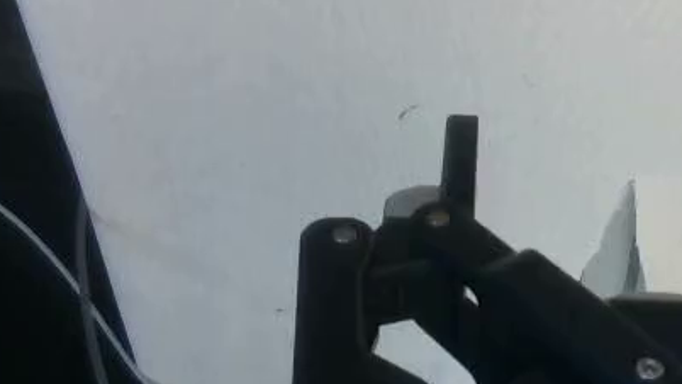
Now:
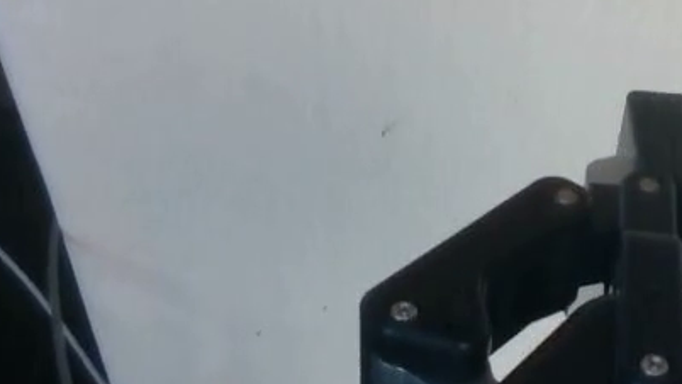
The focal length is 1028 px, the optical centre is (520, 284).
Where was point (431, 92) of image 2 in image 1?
[448, 78]
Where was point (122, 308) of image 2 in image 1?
[148, 286]
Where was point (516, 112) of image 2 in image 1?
[530, 98]
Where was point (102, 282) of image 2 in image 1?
[128, 261]
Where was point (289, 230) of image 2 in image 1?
[309, 211]
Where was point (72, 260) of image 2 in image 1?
[99, 239]
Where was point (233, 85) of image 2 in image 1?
[256, 70]
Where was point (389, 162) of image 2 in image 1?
[406, 145]
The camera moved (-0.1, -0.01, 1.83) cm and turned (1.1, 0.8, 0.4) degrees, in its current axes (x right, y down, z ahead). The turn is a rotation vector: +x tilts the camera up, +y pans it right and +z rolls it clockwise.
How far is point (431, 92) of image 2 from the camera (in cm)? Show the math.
Same point in image 1: (448, 78)
Lens distortion: small
Corrected for the turn = (448, 78) rotated by (-1.1, -0.8, -0.4) degrees = (432, 99)
Parallax in y = 99 - 92 = 7 px, too small to triangulate
Estimated depth: about 61.5 cm
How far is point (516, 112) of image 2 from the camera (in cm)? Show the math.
Same point in image 1: (530, 98)
Lens distortion: small
Corrected for the turn = (530, 98) rotated by (-1.1, -0.8, -0.4) degrees = (514, 118)
Parallax in y = 118 - 112 = 6 px, too small to triangulate
Estimated depth: about 62.4 cm
